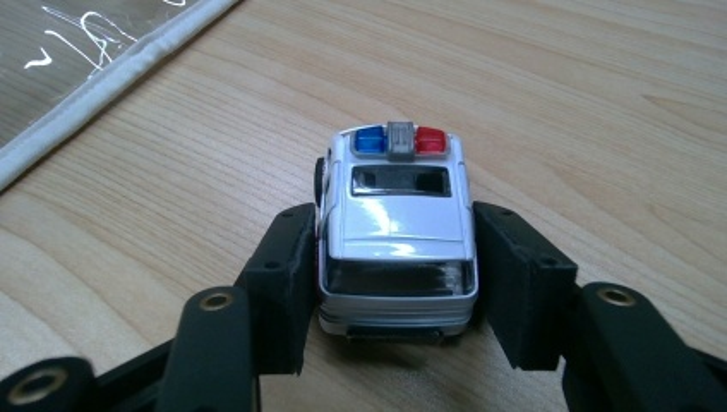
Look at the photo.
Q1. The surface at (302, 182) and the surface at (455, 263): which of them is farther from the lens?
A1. surface at (302, 182)

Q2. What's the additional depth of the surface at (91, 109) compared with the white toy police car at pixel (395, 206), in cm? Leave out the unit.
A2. 5.6

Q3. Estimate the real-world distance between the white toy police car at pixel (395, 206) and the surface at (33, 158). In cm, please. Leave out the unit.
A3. 13.0

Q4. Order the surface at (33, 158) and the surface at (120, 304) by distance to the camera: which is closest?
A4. surface at (120, 304)

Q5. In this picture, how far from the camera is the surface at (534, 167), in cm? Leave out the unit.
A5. 12.9

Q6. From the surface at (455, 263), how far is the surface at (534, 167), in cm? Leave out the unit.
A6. 7.1

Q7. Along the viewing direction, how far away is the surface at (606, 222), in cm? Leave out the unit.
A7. 11.8

